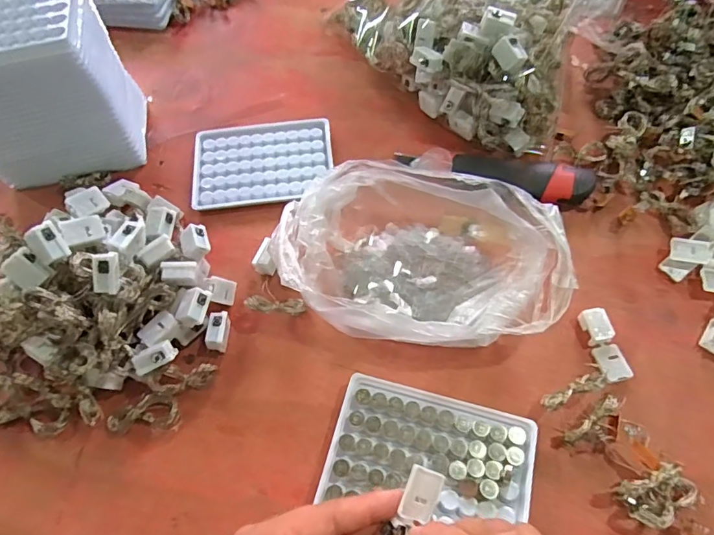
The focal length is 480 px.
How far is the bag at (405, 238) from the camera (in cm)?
37.1
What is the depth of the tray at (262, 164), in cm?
46.1
